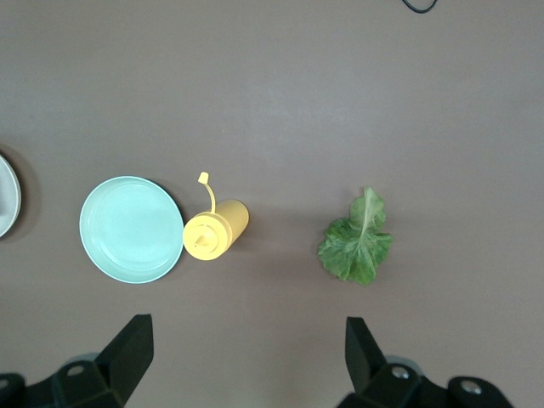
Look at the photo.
* **camera range to the bottle at x=216, y=231:** 42.9 centimetres.
* **viewer distance to the point at x=73, y=286:** 64.8 centimetres.
* **closer to camera (the point at x=143, y=104 vs the point at x=60, y=346):** The point at x=143, y=104.
* **the point at x=258, y=161–the lettuce at x=357, y=245 distance:** 22.3 centimetres.
* **camera range to the lettuce at x=357, y=245:** 56.3 centimetres.
* **camera range to the point at x=276, y=344:** 62.3 centimetres.
* **estimated 3D distance, the bottle at x=216, y=231 to the point at x=73, y=286:** 41.0 centimetres.
